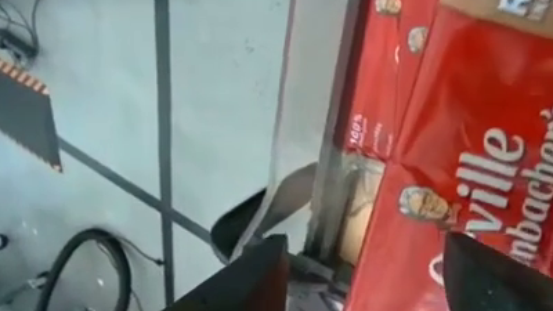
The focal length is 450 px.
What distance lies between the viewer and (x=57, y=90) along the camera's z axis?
2194mm

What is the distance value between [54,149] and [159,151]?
852 mm

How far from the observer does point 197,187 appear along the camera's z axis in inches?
71.99

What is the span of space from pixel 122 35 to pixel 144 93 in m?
0.221

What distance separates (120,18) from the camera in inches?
68.05

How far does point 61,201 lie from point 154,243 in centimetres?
75.5

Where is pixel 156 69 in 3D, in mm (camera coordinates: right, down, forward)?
(-427, -309, 1713)

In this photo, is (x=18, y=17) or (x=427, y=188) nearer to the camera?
(x=427, y=188)

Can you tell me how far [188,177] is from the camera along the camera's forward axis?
72.33 inches

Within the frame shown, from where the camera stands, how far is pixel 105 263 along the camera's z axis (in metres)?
2.537

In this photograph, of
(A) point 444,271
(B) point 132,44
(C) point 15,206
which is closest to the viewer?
(A) point 444,271

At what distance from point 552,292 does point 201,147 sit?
5.526 feet

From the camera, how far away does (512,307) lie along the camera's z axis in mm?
70

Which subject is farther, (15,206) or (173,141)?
(15,206)

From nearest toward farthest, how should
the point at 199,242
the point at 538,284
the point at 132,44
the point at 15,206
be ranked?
1. the point at 538,284
2. the point at 132,44
3. the point at 199,242
4. the point at 15,206

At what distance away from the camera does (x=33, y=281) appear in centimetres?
310.5

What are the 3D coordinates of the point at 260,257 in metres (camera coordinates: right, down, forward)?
(-0.003, 0.020, 0.088)

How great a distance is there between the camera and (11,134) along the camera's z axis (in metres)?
2.665

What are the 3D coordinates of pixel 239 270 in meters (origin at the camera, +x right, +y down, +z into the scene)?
(-0.007, 0.021, 0.083)

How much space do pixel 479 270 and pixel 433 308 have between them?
0.042m

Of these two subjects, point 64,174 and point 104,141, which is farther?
point 64,174

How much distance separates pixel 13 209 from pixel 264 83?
7.935ft

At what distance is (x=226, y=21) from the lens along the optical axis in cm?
142.4
